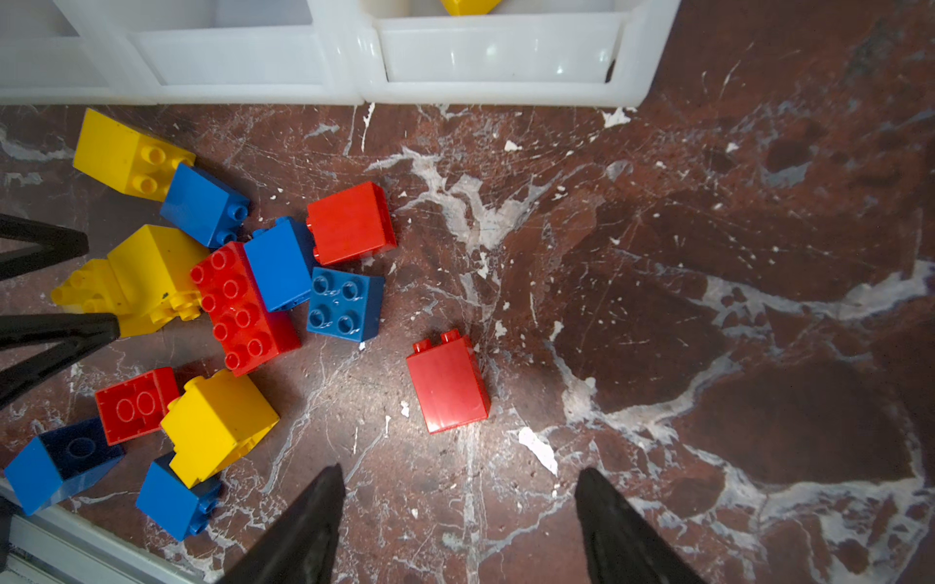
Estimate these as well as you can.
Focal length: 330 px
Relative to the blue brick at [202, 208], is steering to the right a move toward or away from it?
away from

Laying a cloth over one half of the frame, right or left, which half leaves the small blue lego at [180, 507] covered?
left

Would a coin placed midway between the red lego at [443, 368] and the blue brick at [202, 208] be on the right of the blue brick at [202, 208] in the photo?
yes

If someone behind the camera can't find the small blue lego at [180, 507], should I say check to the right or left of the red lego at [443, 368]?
left

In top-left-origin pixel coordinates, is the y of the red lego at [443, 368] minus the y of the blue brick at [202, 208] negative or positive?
positive

